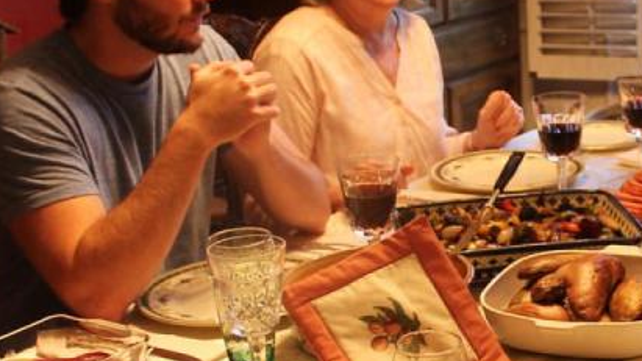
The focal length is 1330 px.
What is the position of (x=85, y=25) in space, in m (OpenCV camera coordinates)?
(-0.37, -0.25, 2.22)

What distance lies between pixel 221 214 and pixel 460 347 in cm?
312

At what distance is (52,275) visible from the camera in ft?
6.47

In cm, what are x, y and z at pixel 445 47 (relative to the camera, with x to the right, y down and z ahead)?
(43, -45, 458)

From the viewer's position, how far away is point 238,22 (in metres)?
3.22

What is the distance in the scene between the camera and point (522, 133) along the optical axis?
9.51ft

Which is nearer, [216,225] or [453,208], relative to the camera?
[453,208]

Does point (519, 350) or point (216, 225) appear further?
point (216, 225)

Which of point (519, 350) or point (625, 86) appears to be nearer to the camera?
point (519, 350)

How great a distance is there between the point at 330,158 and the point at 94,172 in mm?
730

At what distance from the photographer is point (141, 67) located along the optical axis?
2280mm

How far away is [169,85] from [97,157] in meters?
0.23

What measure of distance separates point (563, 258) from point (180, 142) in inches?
23.3

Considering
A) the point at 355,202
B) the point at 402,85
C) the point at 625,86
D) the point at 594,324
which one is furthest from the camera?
the point at 402,85

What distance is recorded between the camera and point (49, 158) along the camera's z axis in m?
2.06

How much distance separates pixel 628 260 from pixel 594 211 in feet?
1.02

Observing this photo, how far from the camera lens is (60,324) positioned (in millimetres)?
1716

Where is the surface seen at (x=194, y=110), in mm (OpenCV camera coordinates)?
(-181, -100, 1973)

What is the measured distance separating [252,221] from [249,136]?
325mm

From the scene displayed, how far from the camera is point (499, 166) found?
2540 mm

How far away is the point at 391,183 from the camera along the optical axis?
184 centimetres

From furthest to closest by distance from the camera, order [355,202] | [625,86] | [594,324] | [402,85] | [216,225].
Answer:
[216,225] > [402,85] > [625,86] > [355,202] > [594,324]

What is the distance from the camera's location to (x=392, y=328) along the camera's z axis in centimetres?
155
